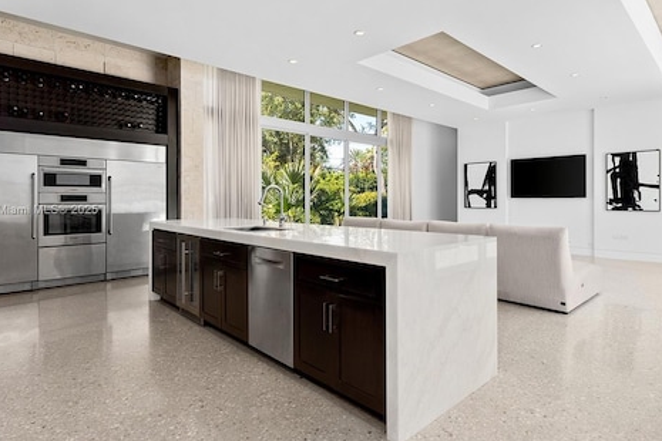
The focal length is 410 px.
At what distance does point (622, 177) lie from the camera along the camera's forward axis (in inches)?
267

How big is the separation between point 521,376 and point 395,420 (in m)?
1.05

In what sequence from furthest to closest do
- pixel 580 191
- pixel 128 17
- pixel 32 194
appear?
pixel 580 191 > pixel 32 194 > pixel 128 17

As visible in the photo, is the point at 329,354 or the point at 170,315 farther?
the point at 170,315

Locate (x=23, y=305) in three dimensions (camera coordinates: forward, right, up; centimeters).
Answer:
(439, -297, -82)

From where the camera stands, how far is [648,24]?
4146mm

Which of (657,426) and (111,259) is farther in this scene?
(111,259)

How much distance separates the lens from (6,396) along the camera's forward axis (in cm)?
242

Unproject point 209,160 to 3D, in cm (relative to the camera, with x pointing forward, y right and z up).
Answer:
(626, -174, 90)

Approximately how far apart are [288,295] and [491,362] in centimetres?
127

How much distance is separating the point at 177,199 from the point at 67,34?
2383 mm

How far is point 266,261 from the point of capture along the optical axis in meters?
2.64

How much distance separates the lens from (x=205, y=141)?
6.20m

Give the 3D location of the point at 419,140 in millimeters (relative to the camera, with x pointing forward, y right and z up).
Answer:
(9316, 2072, 1865)

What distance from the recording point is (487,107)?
7.51m

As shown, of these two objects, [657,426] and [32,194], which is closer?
[657,426]

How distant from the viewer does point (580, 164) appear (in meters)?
7.37

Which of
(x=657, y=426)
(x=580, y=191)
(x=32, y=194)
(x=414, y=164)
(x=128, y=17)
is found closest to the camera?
(x=657, y=426)

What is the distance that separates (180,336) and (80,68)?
4031 millimetres

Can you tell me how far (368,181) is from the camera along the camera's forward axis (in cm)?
856

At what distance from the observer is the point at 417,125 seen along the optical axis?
9.28 m

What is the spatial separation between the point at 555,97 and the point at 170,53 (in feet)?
19.2

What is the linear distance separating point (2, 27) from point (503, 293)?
6271mm
